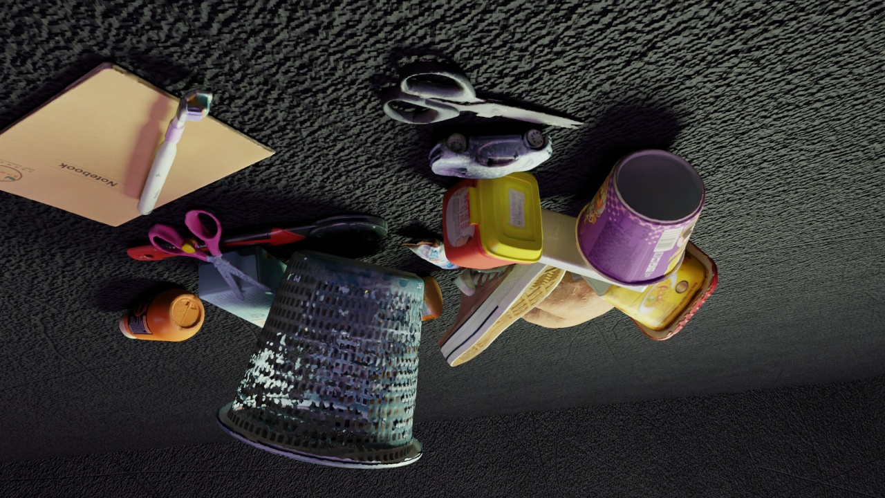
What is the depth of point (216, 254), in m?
0.64
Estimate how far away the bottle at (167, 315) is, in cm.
82.7
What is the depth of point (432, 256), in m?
0.73
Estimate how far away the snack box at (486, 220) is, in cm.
59.3
